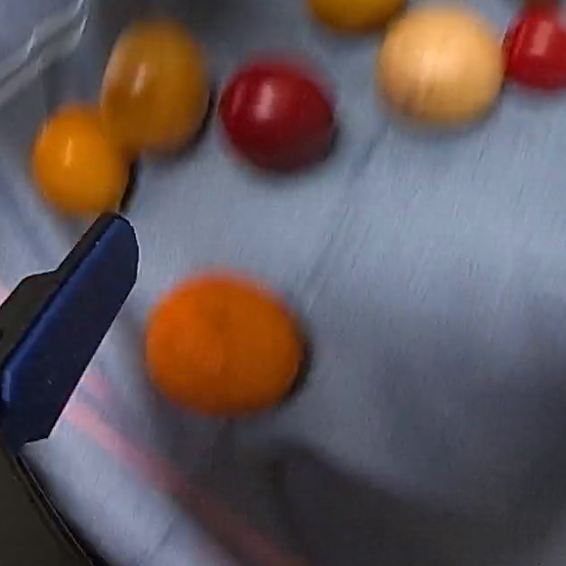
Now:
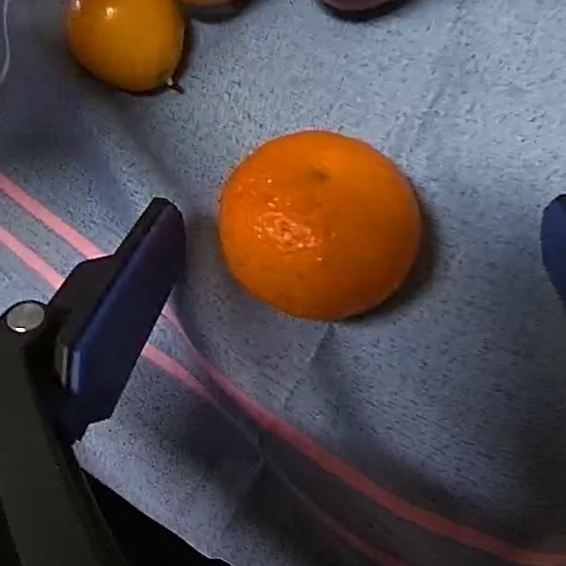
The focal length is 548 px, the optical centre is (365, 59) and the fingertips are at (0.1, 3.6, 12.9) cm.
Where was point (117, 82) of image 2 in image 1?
[72, 207]
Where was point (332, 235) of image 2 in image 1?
[228, 358]
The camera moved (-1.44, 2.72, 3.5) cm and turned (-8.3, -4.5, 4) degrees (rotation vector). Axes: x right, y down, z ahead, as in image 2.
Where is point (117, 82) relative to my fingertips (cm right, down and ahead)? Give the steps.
In image 1: (72, 207)
Lens distortion: too large to triangulate
Depth by eye ≈ 14.8 cm
Right of the camera ≈ -7.2 cm
Down from the camera ≈ 0.6 cm
From the fingertips = (right, down, depth) - fingertips = (-7.2, 0.6, 14.8) - (0.1, 3.6, 12.9) = (-7.3, -3.0, 1.9) cm
Would the fingertips close on that exact spot? no
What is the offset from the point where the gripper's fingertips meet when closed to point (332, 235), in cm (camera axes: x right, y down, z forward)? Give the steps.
In image 1: (228, 358)
Lens distortion: too large to triangulate
Depth by eye ≈ 10.5 cm
Right of the camera = (x - centre x) × depth / focal length = (332 - 365) × 10.5 / 548 = -0.6 cm
Down from the camera = (y - centre y) × depth / focal length = (235 - 59) × 10.5 / 548 = 3.4 cm
From the fingertips = (right, down, depth) - fingertips = (-0.6, 3.4, 10.5) - (0.1, 3.6, 12.9) = (-0.7, -0.2, -2.4) cm
Would the fingertips close on that exact spot? yes
